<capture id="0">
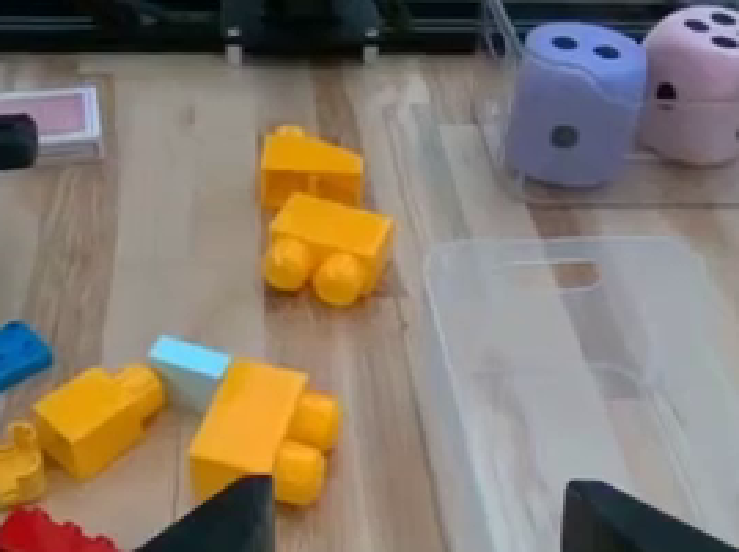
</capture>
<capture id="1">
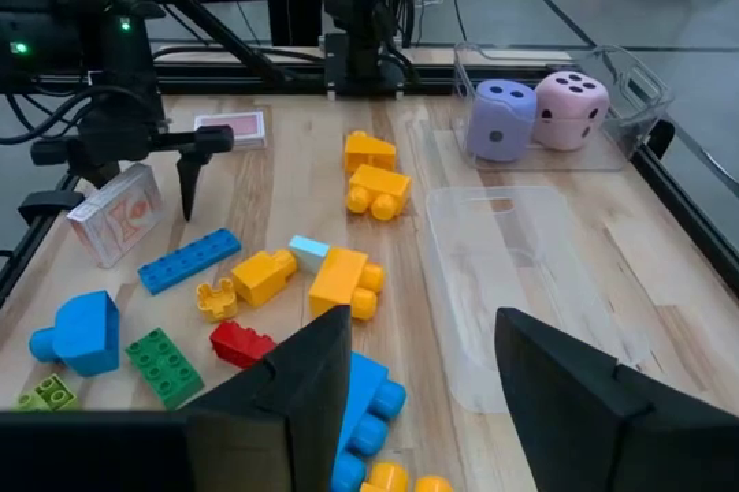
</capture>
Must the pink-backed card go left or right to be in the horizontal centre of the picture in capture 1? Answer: Right
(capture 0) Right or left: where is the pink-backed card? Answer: Left
